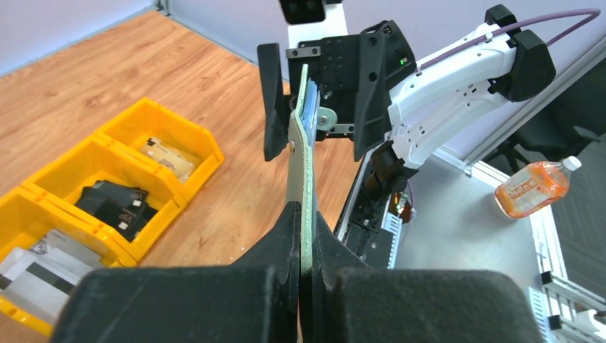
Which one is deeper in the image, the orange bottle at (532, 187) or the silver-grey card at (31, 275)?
The orange bottle
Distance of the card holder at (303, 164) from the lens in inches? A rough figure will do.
5 inches
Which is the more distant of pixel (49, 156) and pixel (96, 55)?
Pixel (96, 55)
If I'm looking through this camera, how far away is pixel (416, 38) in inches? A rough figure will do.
29 inches
